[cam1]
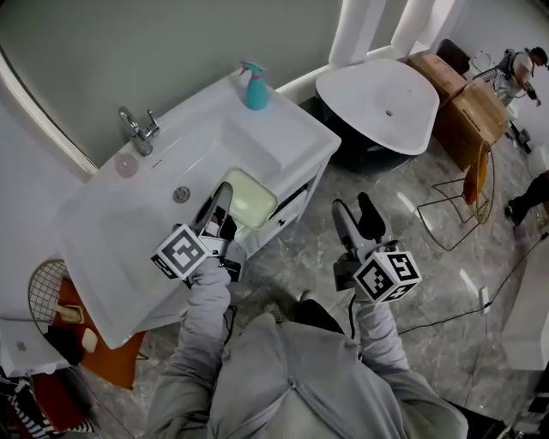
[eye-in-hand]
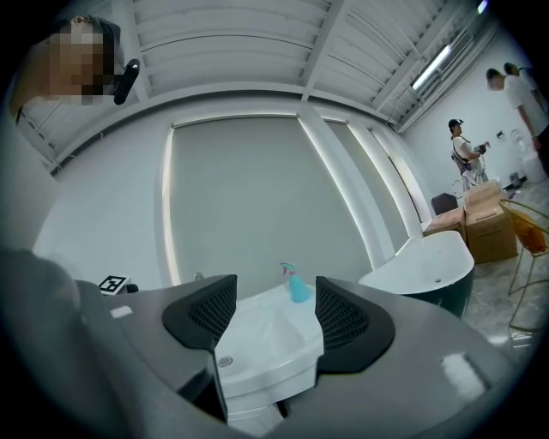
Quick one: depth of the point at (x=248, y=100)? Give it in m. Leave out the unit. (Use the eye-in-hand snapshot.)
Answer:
1.184
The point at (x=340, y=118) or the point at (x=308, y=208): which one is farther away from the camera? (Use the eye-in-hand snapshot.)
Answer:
point at (x=340, y=118)
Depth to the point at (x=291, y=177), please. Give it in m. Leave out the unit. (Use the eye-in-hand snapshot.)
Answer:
1.159
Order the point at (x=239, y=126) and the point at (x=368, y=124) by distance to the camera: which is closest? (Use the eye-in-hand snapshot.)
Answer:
point at (x=239, y=126)
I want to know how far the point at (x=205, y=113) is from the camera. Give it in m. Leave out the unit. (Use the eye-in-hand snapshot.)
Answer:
1.100
